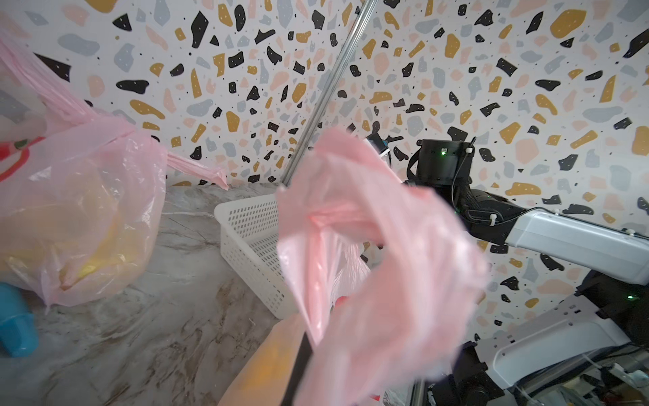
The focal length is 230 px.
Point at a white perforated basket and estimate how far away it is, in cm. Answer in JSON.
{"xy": [246, 217], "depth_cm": 52.8}
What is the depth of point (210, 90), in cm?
53.6
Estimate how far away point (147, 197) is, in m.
0.321
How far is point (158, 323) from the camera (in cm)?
33.5
